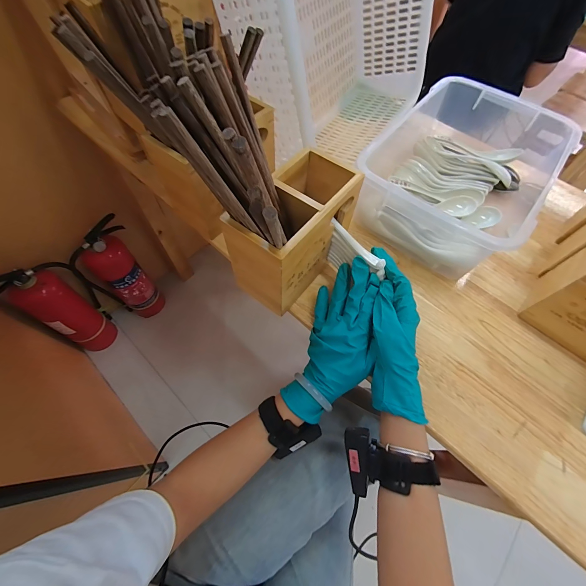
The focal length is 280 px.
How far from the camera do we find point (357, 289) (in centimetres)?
36.7

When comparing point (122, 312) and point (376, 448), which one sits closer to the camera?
point (376, 448)

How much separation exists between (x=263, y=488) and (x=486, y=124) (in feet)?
2.435

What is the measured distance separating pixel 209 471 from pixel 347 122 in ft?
2.314

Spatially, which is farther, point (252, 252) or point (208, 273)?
point (208, 273)

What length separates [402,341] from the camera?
0.328 metres

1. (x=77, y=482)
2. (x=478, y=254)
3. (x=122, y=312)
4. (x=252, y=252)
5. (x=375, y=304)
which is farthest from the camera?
(x=122, y=312)

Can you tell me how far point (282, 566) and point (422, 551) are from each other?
24.2 cm

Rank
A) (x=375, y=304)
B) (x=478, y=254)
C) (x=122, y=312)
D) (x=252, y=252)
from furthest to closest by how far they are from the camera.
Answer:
1. (x=122, y=312)
2. (x=478, y=254)
3. (x=375, y=304)
4. (x=252, y=252)

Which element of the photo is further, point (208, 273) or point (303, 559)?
point (208, 273)

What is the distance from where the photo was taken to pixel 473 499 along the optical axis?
0.476m

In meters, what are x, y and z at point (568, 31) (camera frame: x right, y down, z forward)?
(0.856, -0.813, 0.883)

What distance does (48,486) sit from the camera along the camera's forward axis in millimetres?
456

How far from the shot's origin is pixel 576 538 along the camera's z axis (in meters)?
0.304

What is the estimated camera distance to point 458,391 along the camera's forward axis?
0.370 metres

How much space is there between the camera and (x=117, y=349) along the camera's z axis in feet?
3.548

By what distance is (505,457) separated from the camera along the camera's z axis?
335 mm

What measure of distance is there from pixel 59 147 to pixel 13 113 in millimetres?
184

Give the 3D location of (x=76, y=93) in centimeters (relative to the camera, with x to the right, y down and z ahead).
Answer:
(-47.0, -43.3, 61.7)

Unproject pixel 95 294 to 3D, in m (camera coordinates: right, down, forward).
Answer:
(-0.705, 0.006, 1.013)

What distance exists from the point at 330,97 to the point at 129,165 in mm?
454

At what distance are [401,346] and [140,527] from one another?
1.030 feet

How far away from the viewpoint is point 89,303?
963 mm
